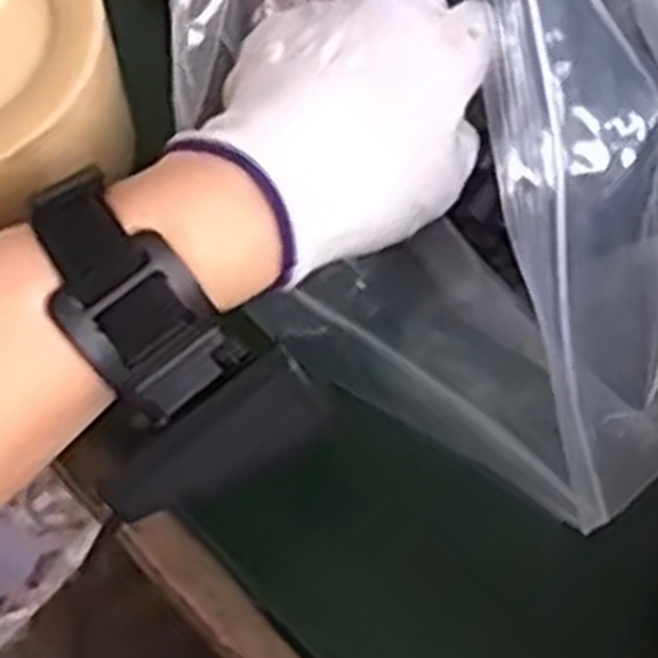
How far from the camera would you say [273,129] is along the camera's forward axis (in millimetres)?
337

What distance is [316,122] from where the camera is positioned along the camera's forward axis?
33.7 cm

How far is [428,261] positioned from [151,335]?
0.105 metres

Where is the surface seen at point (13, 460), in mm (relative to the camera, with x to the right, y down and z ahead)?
(-83, 35, 320)

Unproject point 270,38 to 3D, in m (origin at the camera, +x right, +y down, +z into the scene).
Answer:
(-0.018, -0.093, 0.371)

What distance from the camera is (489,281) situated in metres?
0.376

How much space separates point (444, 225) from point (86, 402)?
12.9cm

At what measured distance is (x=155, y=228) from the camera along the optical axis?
31.4 cm

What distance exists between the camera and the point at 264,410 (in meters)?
0.345

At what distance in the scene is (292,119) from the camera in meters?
0.339

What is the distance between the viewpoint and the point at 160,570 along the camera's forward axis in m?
0.390

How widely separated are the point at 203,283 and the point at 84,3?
11.3 cm

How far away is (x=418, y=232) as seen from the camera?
378 millimetres

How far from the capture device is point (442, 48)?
14.11 inches

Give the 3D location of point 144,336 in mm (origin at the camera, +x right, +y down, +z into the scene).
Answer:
(-49, 2, 316)
